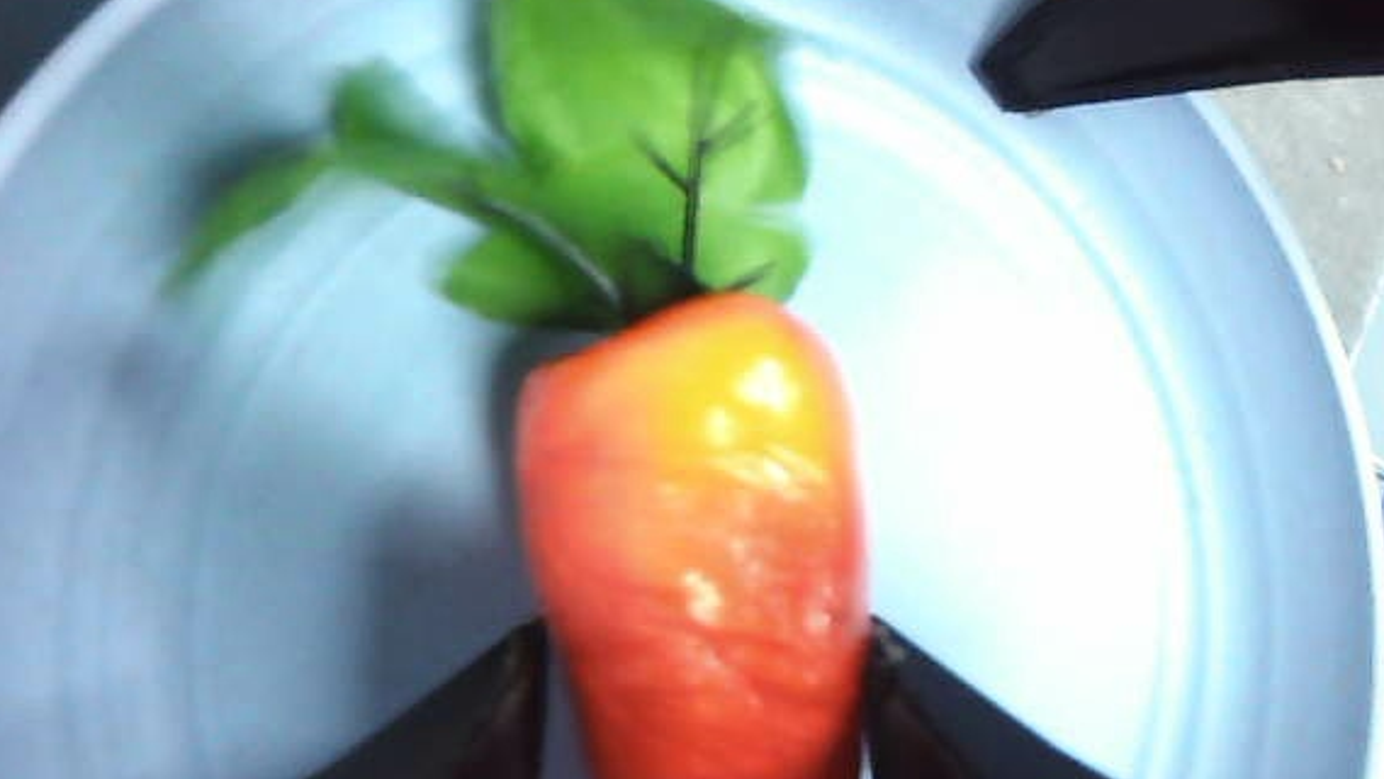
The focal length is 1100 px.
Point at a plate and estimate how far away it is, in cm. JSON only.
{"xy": [212, 522], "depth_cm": 14.8}
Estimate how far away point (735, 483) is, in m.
0.116
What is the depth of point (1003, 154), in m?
0.181
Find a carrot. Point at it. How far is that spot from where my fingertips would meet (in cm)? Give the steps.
Where the fingertips would meet: at (703, 655), depth ≈ 13.3 cm
Carrot: at (689, 490), depth ≈ 11.6 cm
Forward = object depth - fingertip depth = 11.6 - 13.3 = -1.7 cm
Right of the fingertips ≈ -0.1 cm
Down from the fingertips ≈ -2.1 cm
Total distance = √(forward² + right² + down²) = √((-1.7)² + (-0.1)² + (-2.1)²) = 2.7 cm
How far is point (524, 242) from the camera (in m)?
0.157
